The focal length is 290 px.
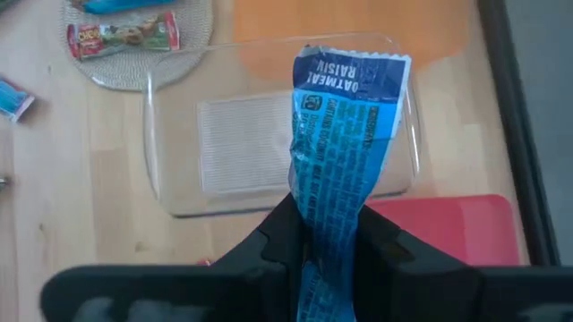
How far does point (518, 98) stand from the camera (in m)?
0.34

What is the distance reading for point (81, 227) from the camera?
1.107 ft

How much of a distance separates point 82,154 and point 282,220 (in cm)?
36.5

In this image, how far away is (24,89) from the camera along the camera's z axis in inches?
13.92

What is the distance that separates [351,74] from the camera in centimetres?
7.1

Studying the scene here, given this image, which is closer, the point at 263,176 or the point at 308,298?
the point at 308,298

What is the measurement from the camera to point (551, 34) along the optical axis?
14.22 inches

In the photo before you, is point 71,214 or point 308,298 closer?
point 308,298

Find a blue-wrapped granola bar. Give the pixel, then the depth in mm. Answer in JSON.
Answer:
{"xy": [345, 134], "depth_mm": 72}

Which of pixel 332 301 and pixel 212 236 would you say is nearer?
pixel 332 301

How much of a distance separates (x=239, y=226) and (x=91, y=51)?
0.27m

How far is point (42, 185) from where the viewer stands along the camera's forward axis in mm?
342

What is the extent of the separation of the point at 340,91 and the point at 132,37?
361 mm

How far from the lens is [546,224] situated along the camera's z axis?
32.9cm

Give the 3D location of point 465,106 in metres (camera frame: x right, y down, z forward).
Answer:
(0.225, -0.067, 0.358)

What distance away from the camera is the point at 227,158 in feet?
1.14

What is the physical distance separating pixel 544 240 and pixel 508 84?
0.19 m

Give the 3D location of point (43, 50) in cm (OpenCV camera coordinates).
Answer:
(-30.5, -13.8, 35.8)
